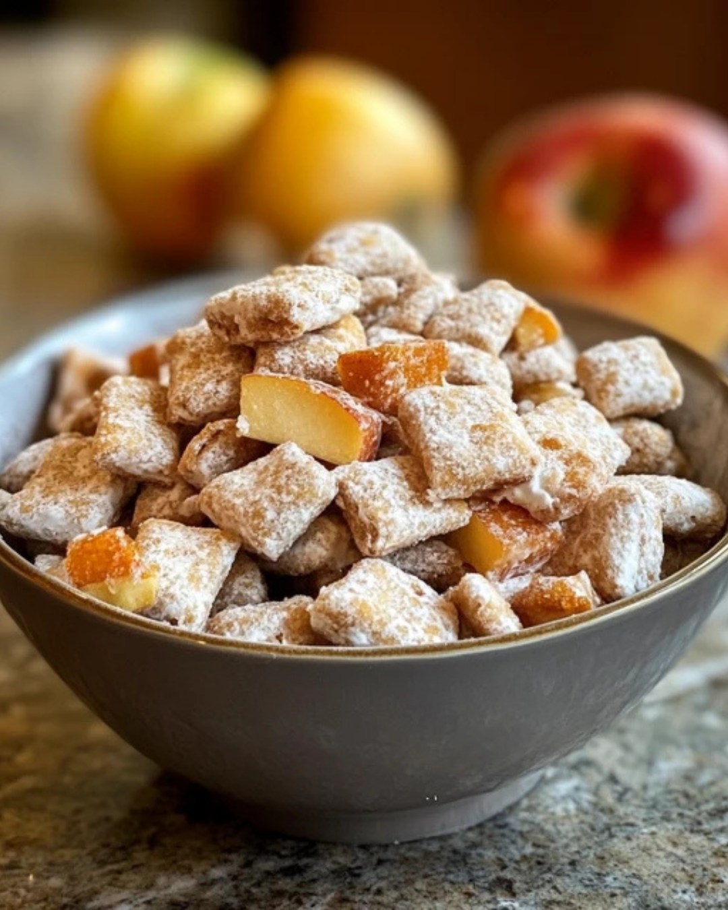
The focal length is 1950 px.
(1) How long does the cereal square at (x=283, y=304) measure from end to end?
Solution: about 1.1 inches
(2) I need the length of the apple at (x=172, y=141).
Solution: about 2.9 inches
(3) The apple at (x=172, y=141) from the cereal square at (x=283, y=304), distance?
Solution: about 12.7 inches
